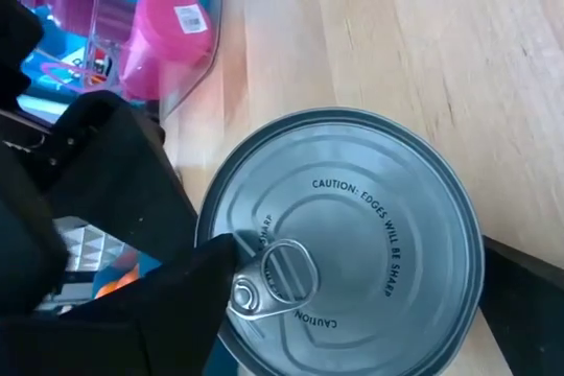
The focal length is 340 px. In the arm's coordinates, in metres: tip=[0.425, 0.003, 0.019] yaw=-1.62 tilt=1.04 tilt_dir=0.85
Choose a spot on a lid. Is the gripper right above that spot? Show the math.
Lid: pixel (339, 245)
Where the gripper would land: (343, 249)
Offset right in the image ~ 0.012 m
Offset up in the image ~ 0.001 m
Image right, in the arm's axes = (cos(yaw), sin(yaw)) = (cos(-1.62), sin(-1.62)) = (-0.049, -0.999)
Image up, in the arm's axes = (-sin(yaw), cos(yaw)) = (0.999, -0.049)
Move = offset right * image right + offset up * image up = 0.012 * (-0.049, -0.999) + 0.001 * (0.999, -0.049) = (0.000, -0.012) m
New position = tip + move = (0.425, 0.003) + (0.000, -0.012) = (0.425, -0.009) m
Distance to move = sqrt(0.000**2 + (-0.012)**2) = 0.012 m
Lined up (within 0.02 m)? 0.012 < 0.02, so yes
